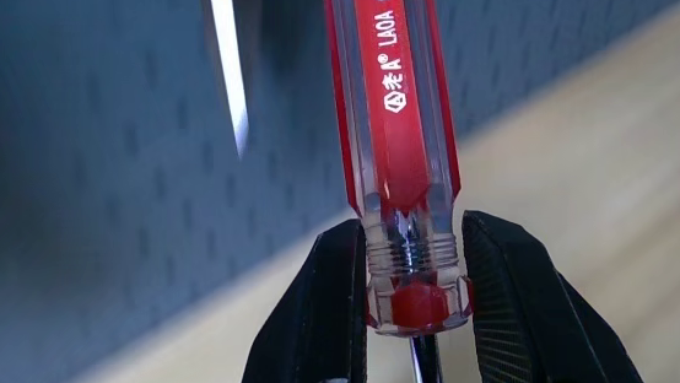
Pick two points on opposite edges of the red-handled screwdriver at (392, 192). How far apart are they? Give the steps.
Physical span ≈ 2.3 cm
Edge pixels: (349, 198), (460, 183)
Apparent span = √((460 - 349)² + (198 - 183)²) = 112 px
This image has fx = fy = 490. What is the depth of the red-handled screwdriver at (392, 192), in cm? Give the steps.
Depth = focal length · physical span / apparent span = 490 · 2.3 / 112 = 10.1 cm
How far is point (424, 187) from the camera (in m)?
0.094
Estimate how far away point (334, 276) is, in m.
0.081
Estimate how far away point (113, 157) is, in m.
0.188
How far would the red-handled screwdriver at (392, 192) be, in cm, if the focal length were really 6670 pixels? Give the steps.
Depth = focal length · physical span / apparent span = 6670 · 2.3 / 112 = 137.0 cm
